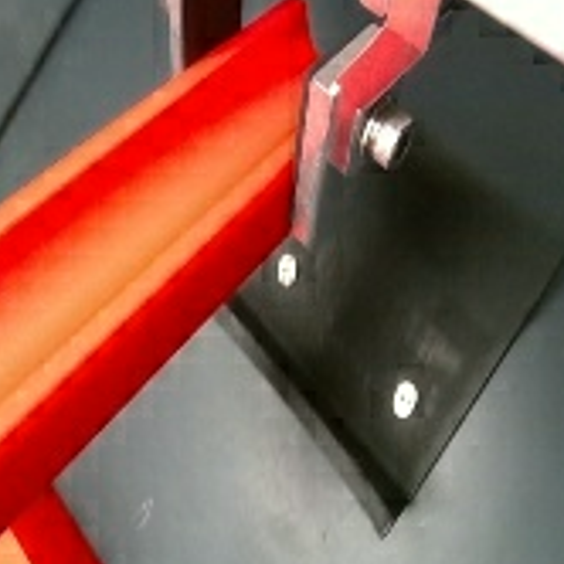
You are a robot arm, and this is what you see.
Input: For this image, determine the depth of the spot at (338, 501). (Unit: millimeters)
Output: I'd say 268 mm.
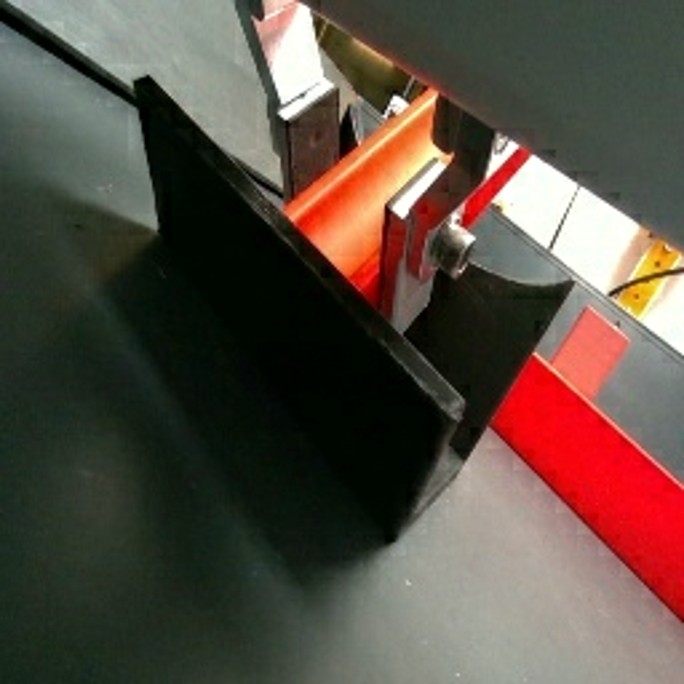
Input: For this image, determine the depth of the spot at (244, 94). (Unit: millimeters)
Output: I'd say 410 mm.
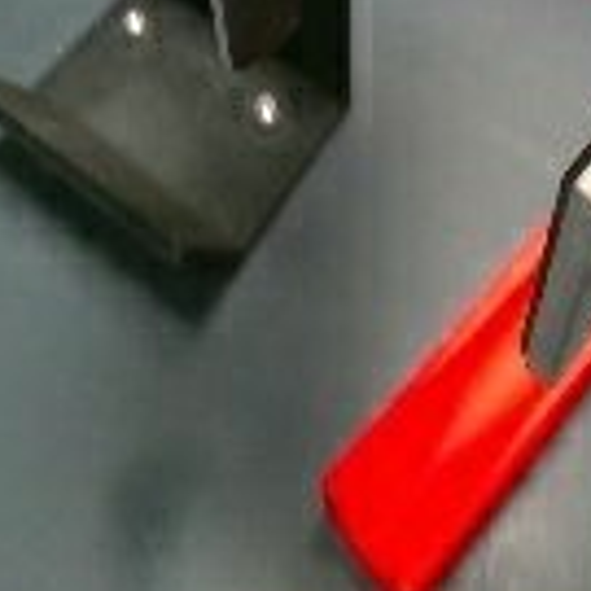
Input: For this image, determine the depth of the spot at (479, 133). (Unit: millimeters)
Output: I'd say 289 mm.
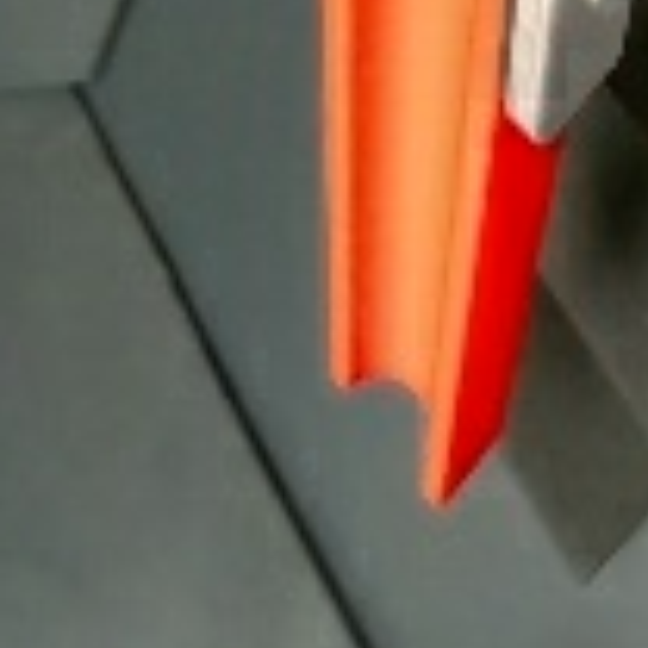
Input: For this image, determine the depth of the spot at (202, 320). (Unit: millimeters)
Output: I'd say 469 mm.
